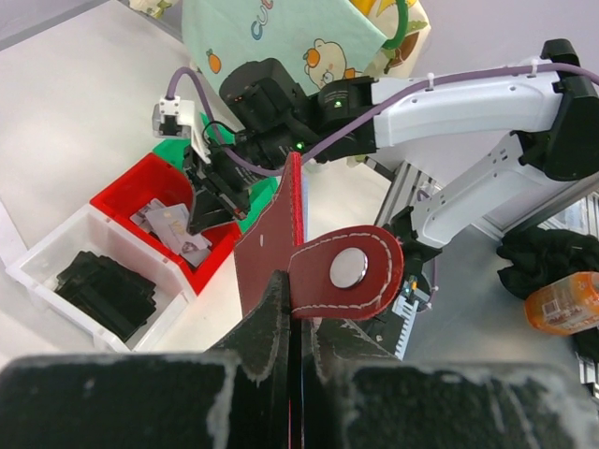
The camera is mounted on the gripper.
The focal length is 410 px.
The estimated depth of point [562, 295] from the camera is 749 mm.
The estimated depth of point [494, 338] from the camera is 758 mm.
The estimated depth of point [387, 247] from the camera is 85 mm.
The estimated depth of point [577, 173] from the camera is 439 mm.
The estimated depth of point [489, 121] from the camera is 415 mm.
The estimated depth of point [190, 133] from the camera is 447 mm.
